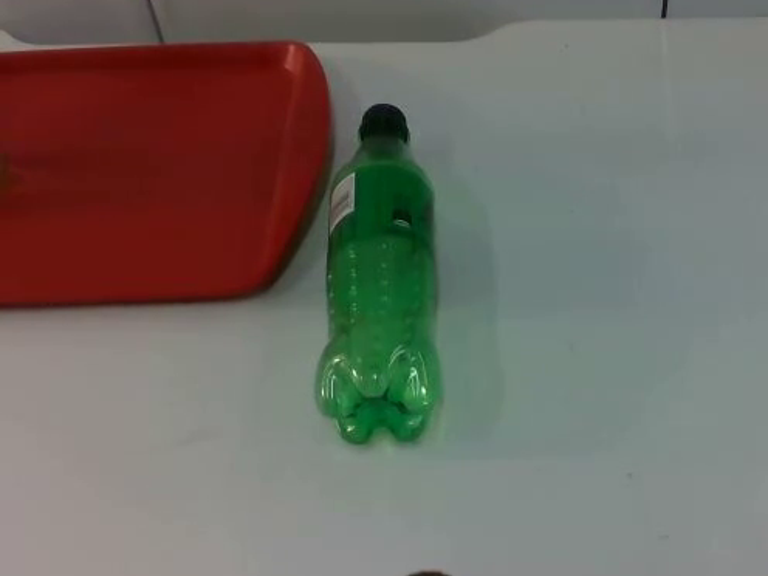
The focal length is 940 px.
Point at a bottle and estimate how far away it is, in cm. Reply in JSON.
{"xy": [380, 366], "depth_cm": 45.1}
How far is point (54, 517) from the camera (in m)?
0.46
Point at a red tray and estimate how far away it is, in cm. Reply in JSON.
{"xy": [163, 166], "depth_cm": 62.6}
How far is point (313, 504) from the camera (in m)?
0.46
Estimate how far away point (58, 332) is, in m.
0.54
